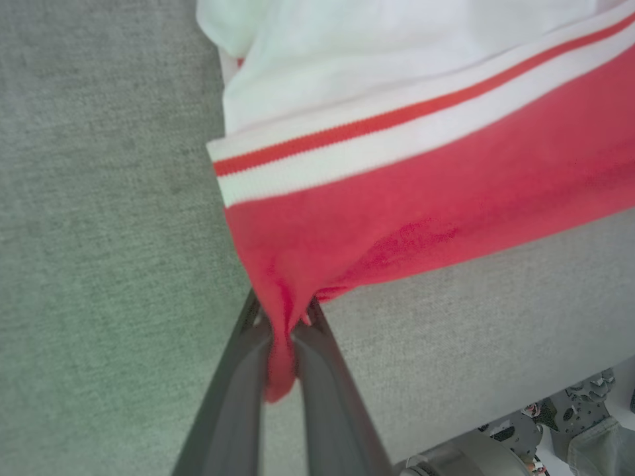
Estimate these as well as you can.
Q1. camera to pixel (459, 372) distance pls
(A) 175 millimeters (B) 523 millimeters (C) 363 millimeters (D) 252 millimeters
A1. (A) 175 millimeters

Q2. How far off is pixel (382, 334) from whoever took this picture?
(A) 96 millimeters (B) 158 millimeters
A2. (B) 158 millimeters

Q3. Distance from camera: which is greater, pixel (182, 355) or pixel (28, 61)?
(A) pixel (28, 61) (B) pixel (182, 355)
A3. (B) pixel (182, 355)

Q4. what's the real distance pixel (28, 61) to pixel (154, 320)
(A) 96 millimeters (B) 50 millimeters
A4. (A) 96 millimeters

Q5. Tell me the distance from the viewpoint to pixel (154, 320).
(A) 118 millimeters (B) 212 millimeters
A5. (A) 118 millimeters

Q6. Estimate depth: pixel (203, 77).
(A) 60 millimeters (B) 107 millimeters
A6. (B) 107 millimeters

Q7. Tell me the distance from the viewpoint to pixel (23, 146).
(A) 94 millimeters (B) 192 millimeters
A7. (A) 94 millimeters

